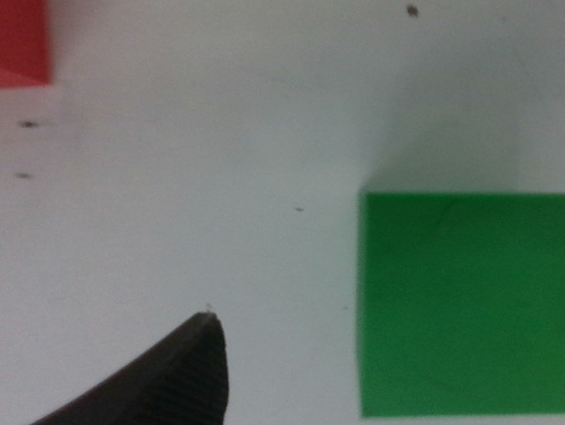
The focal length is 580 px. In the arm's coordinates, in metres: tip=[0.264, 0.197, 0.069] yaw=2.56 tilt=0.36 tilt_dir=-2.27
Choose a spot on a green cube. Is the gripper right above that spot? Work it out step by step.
Green cube: pixel (471, 268)
Going straight down, the gripper lands at: (392, 331)
Error right in the picture: about 0.019 m
Error up in the picture: about 0.016 m
Picture right, in the arm's axes = (cos(yaw), sin(yaw)) = (cos(2.56), sin(2.56)) = (-0.836, 0.549)
Picture up, in the arm's axes = (-sin(yaw), cos(yaw)) = (-0.549, -0.836)
Move = error right * picture right + error up * picture up = 0.019 * (-0.836, 0.549) + 0.016 * (-0.549, -0.836) = (-0.025, -0.003) m
Goal = tip + move = (0.264, 0.197) + (-0.025, -0.003) = (0.239, 0.194) m
Distance to move = sqrt((-0.025)^2 + (-0.003)^2) = 0.025 m
Lined up (within 0.02 m)? 0.025 >= 0.02, so no
